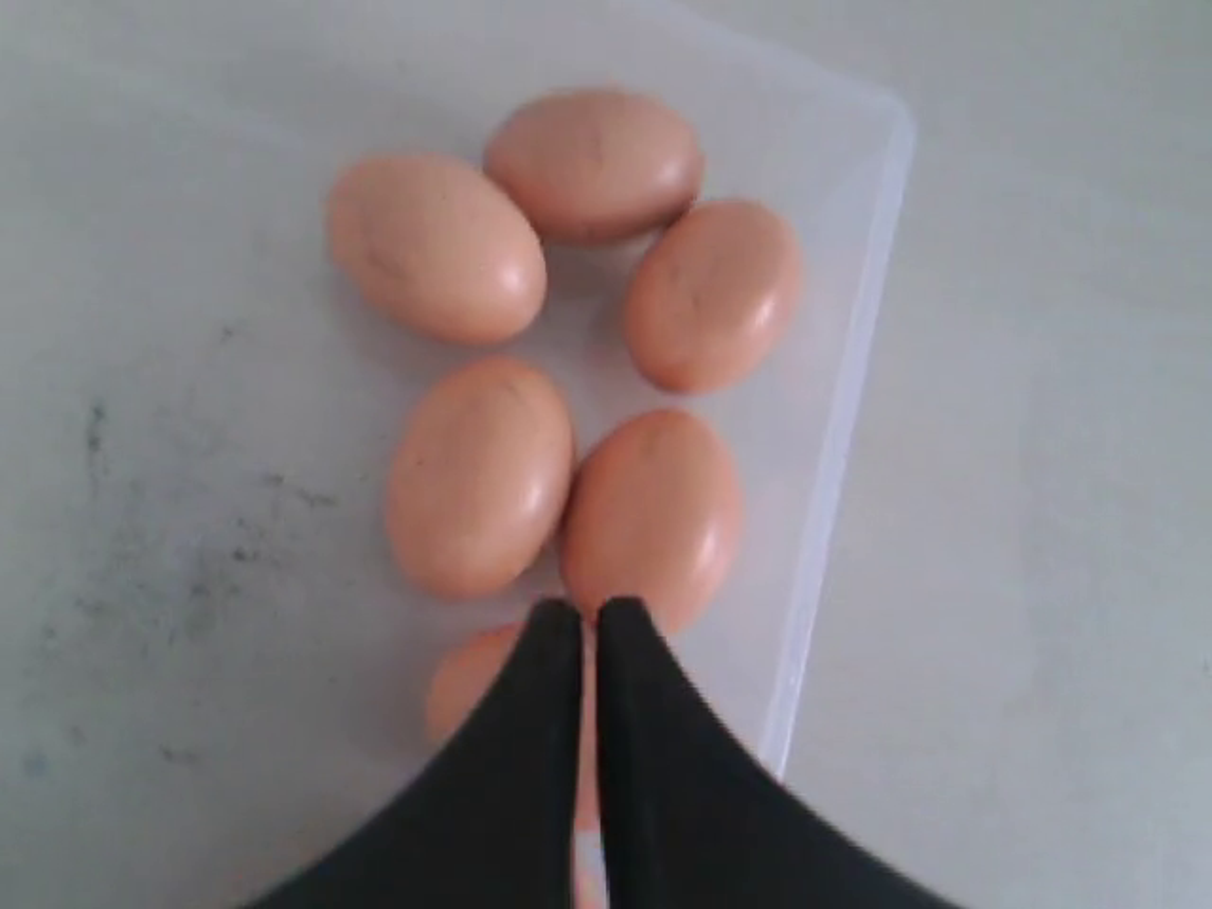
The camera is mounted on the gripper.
The camera's distance to the brown egg located at (430,241) comes out to 8 inches.
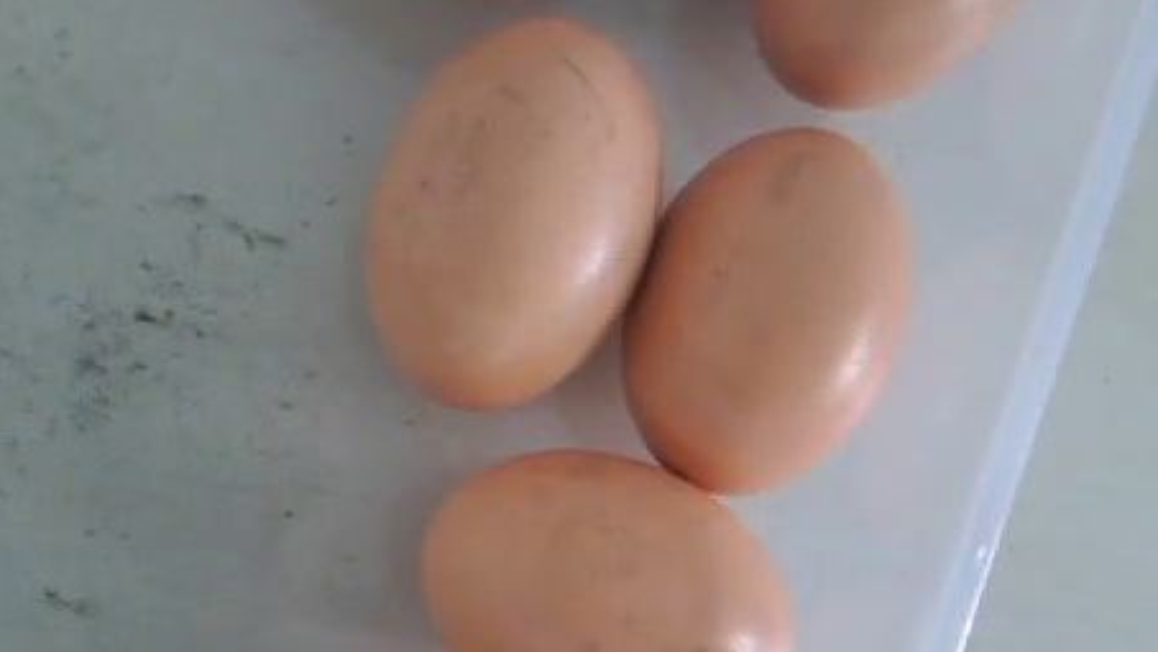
The camera's distance to the brown egg located at (517,203) comes out to 7 inches.
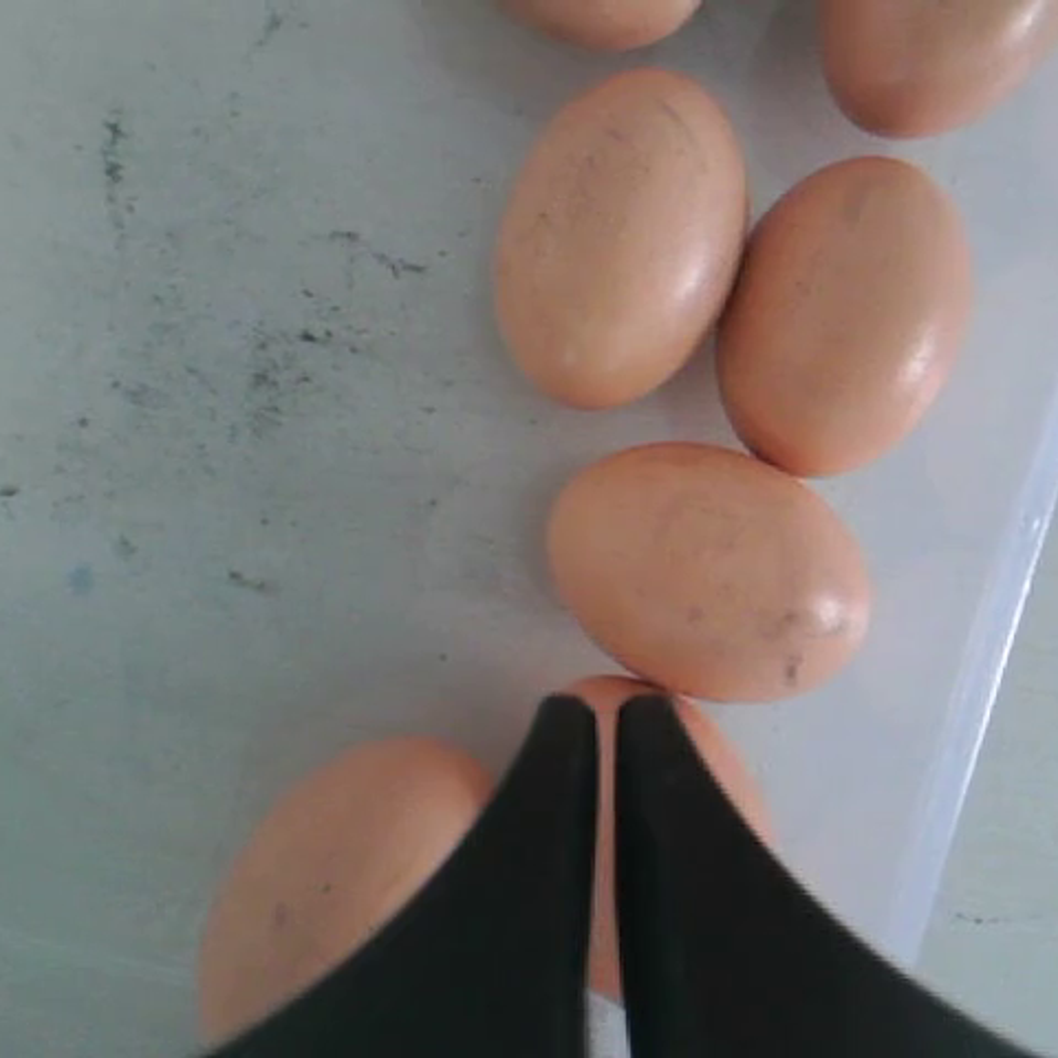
The camera's distance to the brown egg located at (629,208) comes out to 7 inches.
